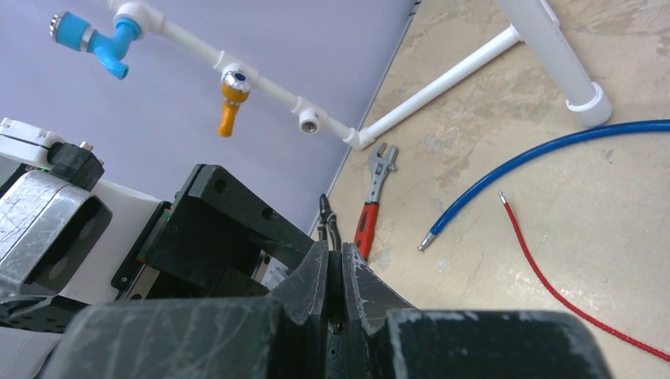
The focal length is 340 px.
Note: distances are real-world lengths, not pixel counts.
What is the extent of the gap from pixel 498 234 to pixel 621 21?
297mm

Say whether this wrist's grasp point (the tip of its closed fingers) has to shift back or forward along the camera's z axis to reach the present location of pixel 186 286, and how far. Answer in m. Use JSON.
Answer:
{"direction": "forward", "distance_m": 0.042}

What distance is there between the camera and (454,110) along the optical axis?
563 mm

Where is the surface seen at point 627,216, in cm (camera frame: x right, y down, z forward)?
(28.3, 2.2, 33.4)

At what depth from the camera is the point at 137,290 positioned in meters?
0.168

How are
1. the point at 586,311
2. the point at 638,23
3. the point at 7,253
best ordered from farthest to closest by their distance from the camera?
the point at 638,23 → the point at 586,311 → the point at 7,253

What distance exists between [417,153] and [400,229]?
0.449ft

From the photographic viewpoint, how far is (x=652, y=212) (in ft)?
1.055

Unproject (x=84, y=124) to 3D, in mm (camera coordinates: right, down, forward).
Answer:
(-425, -116, 561)

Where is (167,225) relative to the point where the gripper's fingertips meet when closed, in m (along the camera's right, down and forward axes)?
(-0.087, -0.010, 0.027)

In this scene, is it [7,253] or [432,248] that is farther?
[432,248]

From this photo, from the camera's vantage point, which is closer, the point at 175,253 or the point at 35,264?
the point at 35,264

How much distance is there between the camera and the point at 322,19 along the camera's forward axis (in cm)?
73.2

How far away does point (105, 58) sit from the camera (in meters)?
0.399

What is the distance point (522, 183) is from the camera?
430mm

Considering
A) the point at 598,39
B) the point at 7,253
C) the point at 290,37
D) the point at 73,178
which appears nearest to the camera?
the point at 7,253

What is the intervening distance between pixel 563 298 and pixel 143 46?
709mm

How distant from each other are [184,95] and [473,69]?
508mm

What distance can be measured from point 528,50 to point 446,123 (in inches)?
6.04

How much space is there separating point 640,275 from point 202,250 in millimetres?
375

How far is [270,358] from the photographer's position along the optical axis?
0.030 m

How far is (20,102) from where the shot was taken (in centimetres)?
51.7

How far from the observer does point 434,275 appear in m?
0.476

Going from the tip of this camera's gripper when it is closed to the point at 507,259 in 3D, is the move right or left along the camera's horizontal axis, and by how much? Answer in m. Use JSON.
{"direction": "right", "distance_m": 0.201}

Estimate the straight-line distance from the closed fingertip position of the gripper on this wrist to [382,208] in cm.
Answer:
46.6

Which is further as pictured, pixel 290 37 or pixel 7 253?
pixel 290 37

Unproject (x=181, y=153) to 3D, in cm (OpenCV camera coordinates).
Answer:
(-30.3, -7.7, 64.6)
